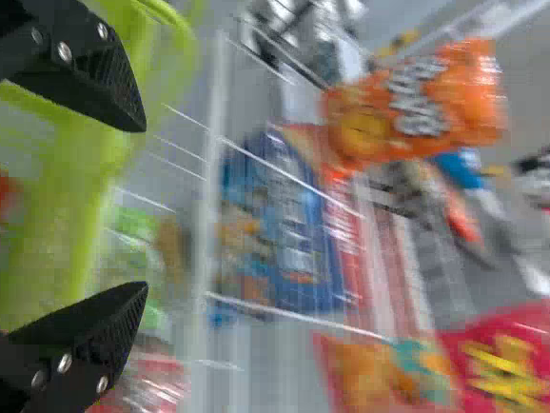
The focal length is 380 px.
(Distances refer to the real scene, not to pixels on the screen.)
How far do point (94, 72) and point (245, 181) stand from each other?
0.421 meters

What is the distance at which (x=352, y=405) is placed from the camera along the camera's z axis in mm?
314

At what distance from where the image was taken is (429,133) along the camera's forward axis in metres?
0.424

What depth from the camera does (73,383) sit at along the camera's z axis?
0.354ft

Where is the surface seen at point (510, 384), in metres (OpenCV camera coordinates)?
(0.181, 0.138, 0.280)

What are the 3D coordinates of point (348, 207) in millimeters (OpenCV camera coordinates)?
(101, 2, 511)

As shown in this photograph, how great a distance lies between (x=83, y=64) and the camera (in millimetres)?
119

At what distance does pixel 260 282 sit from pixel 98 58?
38.2 centimetres

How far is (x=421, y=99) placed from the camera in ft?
1.434

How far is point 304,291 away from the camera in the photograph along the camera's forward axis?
450 mm

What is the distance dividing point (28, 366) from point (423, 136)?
426 millimetres

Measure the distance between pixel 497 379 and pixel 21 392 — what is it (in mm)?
316

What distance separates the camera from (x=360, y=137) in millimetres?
462

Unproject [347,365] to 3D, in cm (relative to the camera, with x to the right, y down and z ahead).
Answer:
(6.5, 14.2, 33.1)

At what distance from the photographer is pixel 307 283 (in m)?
0.454

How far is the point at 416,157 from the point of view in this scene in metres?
0.450

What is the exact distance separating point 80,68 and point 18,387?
0.091m
